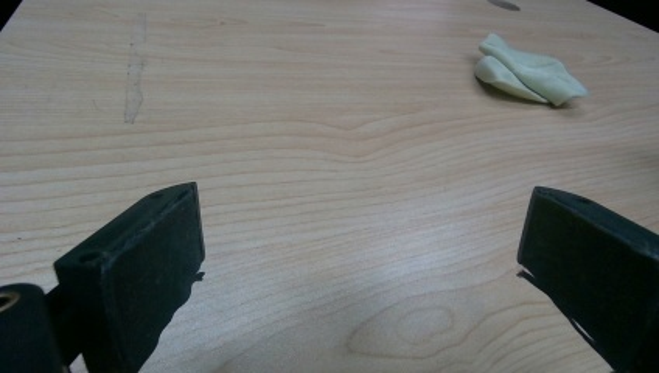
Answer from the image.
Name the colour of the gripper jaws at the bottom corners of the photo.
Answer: Black
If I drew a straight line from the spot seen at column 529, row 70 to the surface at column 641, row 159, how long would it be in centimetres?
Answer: around 10.7 cm
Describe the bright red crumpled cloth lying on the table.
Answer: The crumpled cloth is pale green, not bright red.
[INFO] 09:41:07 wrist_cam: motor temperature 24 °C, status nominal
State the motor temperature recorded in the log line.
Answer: 24 °C
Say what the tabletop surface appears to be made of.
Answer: Wood or wood-look laminate
